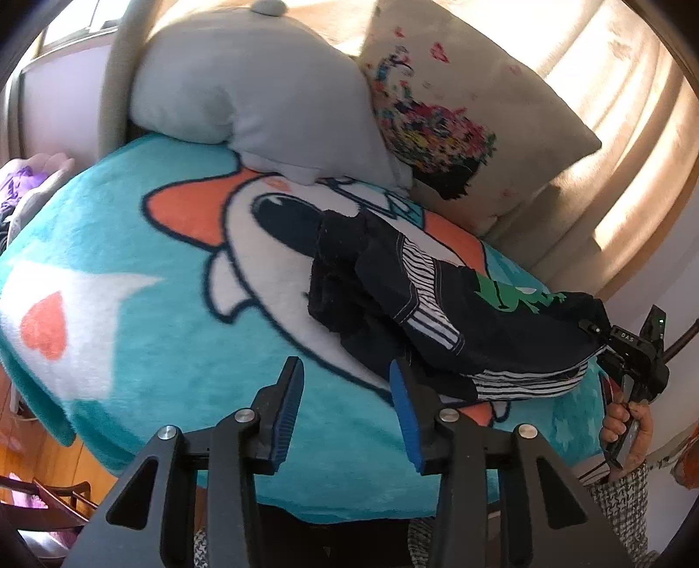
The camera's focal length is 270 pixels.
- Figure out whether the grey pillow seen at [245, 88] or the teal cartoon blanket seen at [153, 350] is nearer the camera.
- The teal cartoon blanket is nearer.
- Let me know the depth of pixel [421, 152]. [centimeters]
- 32.4 centimeters.
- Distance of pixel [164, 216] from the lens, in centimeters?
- Maybe 19.1 centimeters.
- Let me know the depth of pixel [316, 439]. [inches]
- That's 5.7 inches.
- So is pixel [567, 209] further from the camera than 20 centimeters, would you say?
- Yes
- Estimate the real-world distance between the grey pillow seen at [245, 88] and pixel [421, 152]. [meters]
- Close to 0.244 meters.
